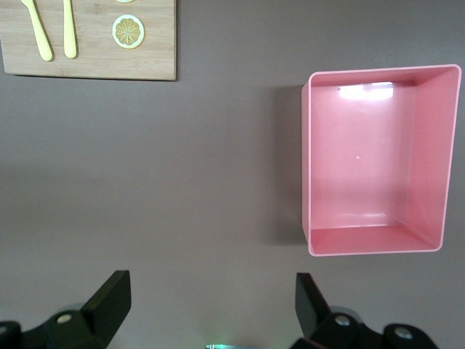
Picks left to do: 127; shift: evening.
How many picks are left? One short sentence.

There are 127 picks left.

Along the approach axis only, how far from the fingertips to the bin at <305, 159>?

Approximately 35.9 cm

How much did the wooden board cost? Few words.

Can't tell from the photo.

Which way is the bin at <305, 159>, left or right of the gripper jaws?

Right

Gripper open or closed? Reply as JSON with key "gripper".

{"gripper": "open"}

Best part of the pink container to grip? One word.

Rim

